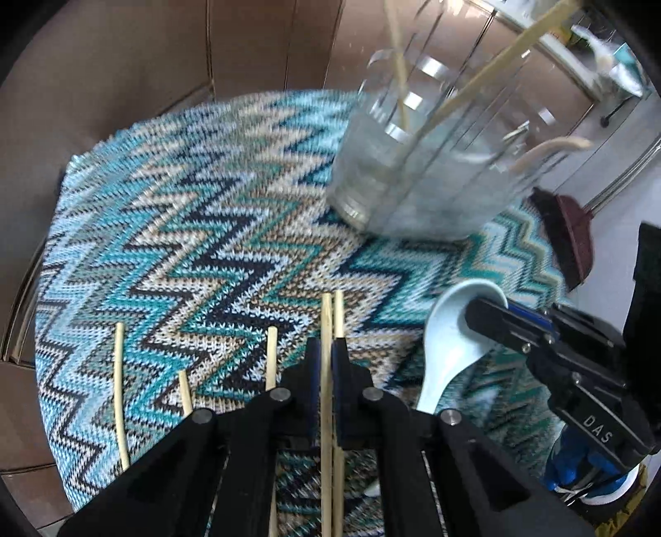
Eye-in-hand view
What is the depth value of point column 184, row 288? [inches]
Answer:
around 6 in
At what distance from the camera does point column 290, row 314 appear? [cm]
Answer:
around 15 cm
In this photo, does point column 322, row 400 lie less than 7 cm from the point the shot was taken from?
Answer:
no
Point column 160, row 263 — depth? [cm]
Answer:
around 15 cm
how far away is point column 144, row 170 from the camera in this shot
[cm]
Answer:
around 17 cm
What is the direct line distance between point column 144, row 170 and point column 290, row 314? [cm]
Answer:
around 19 cm
